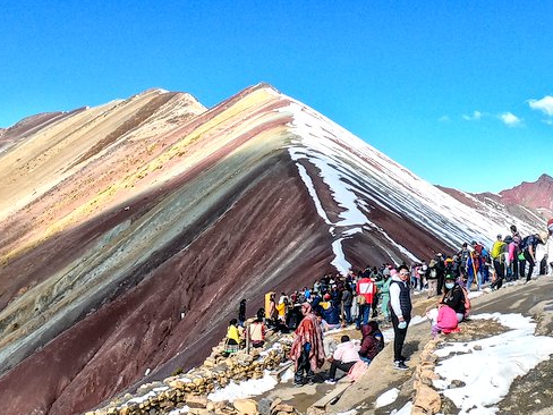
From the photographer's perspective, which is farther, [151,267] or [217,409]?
[151,267]

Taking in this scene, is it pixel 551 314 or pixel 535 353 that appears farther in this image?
pixel 551 314

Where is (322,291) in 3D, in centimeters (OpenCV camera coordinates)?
(161, 288, 2167)

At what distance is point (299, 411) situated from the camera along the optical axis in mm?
13642

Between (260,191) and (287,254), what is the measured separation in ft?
28.2

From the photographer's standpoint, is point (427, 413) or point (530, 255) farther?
point (530, 255)

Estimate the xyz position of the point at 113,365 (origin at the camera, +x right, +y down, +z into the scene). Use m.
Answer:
(-7.51, 7.36, 30.32)

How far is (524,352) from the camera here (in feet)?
37.4

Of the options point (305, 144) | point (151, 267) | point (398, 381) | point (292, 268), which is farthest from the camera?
point (305, 144)

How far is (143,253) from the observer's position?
39.3 m

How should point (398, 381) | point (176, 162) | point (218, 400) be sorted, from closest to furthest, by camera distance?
point (398, 381) < point (218, 400) < point (176, 162)

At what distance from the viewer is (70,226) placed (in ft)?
193

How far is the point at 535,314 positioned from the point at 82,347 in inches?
941

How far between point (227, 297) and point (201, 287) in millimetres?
2947

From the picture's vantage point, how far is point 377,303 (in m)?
17.9

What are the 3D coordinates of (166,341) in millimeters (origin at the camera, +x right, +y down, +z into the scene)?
(-5286, 6507, 31350)

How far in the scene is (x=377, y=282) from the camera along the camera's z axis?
59.7 feet

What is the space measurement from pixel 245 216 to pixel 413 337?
73.8ft

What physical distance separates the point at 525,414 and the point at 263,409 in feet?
20.4

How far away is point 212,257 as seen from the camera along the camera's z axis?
3550 centimetres

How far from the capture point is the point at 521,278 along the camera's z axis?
72.7 feet

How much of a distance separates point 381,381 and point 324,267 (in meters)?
14.8

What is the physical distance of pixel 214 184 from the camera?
150 ft
